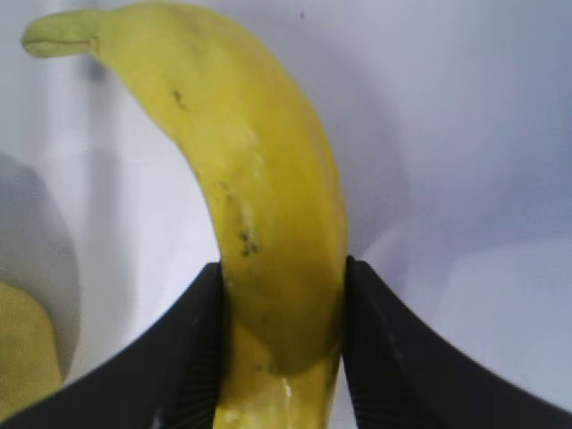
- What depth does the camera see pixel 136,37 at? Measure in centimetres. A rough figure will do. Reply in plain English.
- In camera coordinates, pixel 136,37 has a depth of 10 cm.
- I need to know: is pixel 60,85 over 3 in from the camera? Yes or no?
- Yes
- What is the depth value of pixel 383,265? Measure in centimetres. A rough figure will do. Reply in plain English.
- Measured from the camera, pixel 383,265 is 15 cm away.
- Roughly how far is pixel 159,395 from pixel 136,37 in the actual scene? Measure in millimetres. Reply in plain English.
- The actual distance between pixel 159,395 and pixel 136,37 is close to 77 mm.
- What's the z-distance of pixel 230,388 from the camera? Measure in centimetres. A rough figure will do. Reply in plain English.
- In camera coordinates, pixel 230,388 has a depth of 11 cm.
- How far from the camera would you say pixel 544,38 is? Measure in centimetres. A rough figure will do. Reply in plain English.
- Along the camera's viewing axis, pixel 544,38 is 13 cm out.
